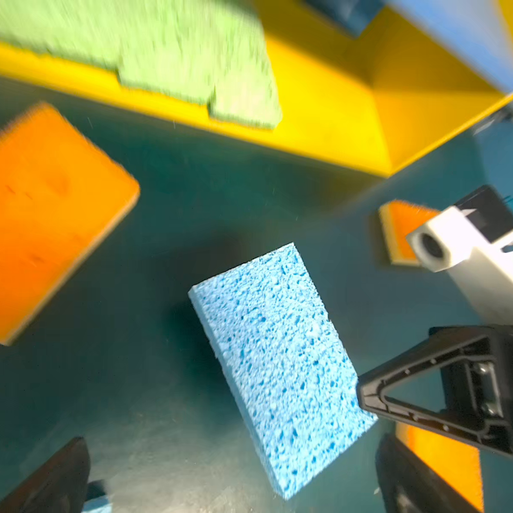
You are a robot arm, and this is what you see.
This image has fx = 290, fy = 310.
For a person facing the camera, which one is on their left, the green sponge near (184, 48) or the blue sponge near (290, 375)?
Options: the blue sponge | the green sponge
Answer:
the blue sponge
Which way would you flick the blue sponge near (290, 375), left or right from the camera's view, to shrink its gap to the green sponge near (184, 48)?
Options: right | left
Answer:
left
